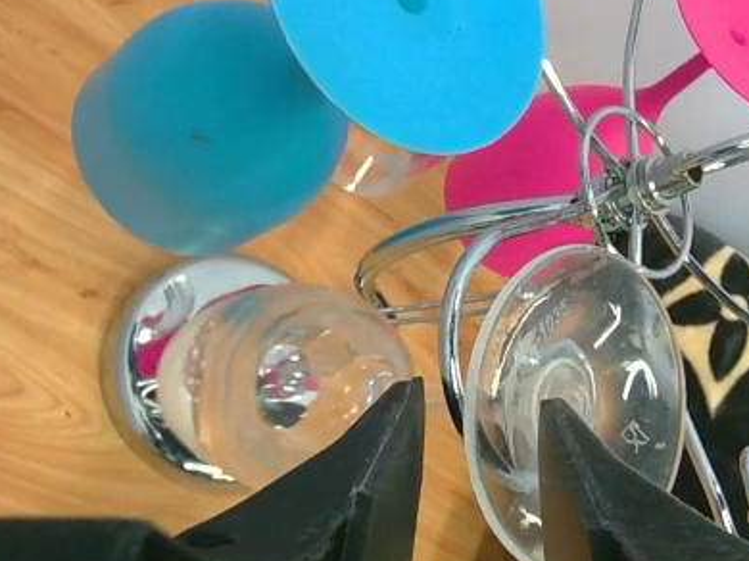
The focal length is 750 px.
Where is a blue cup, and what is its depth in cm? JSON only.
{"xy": [208, 139], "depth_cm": 21.4}
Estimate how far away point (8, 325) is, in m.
0.40
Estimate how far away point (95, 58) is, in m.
0.46
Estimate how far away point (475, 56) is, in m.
0.17
